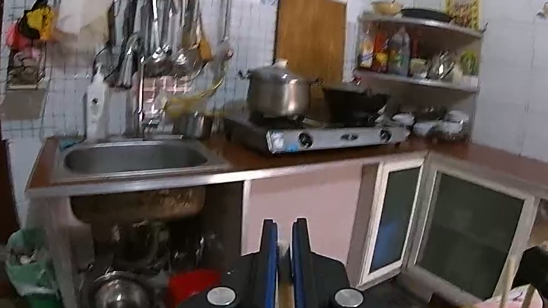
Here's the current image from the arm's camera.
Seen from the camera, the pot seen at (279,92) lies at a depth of 1.23m.
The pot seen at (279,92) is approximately 0.25m in width.
